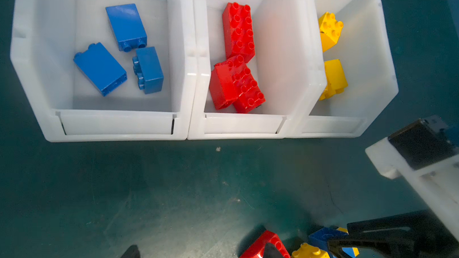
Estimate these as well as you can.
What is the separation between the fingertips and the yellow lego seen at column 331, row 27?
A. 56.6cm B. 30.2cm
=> B
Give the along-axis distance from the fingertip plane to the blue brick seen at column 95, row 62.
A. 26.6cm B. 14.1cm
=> B
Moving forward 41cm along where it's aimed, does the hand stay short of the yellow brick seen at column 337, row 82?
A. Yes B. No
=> B
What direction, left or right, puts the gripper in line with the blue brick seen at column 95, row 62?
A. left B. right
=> A
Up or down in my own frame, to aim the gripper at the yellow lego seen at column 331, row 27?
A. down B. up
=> B
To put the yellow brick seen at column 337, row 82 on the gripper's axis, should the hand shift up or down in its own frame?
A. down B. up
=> B
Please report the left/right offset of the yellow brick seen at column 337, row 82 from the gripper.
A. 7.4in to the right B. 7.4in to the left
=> A
